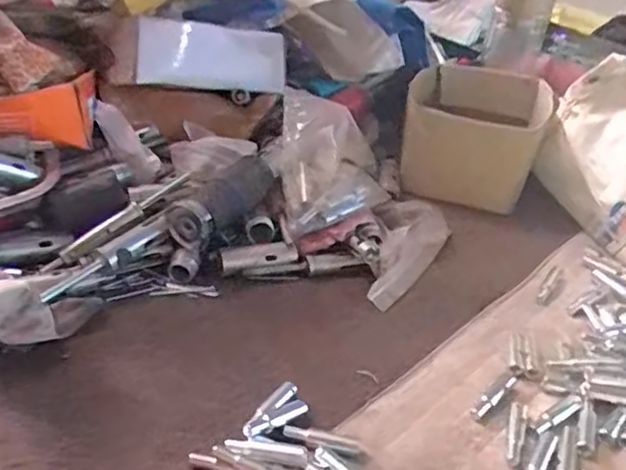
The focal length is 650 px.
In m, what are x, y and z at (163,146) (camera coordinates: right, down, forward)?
(-0.149, -0.088, 0.647)

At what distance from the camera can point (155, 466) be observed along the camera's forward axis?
1.287ft

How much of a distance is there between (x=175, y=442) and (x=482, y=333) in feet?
0.883

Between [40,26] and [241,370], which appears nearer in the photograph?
[241,370]

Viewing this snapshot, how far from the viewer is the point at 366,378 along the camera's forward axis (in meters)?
0.489

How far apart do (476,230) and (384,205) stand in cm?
11.1

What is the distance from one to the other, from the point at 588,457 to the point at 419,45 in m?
0.491

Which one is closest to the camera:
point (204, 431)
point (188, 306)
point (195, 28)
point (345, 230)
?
point (204, 431)

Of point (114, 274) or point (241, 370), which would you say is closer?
point (241, 370)

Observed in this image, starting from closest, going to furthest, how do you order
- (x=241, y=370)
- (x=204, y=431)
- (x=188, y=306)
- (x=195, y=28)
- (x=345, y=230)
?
(x=204, y=431)
(x=241, y=370)
(x=188, y=306)
(x=345, y=230)
(x=195, y=28)

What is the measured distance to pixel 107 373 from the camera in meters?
0.454

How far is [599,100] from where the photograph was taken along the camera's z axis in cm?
63.9

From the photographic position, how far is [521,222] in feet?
2.356

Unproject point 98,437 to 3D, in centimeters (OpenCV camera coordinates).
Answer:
(-13.8, 13.0, 40.6)

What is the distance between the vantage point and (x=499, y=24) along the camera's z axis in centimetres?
83.5

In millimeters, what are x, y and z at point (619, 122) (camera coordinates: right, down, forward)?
(284, -104, 627)

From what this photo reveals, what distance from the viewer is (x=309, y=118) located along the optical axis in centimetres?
62.6

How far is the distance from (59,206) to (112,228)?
49mm

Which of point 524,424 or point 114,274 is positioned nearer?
point 524,424

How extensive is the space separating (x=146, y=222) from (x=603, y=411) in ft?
1.261

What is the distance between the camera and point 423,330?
0.541 metres

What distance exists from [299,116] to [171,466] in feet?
1.161

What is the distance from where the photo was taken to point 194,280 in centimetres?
55.3
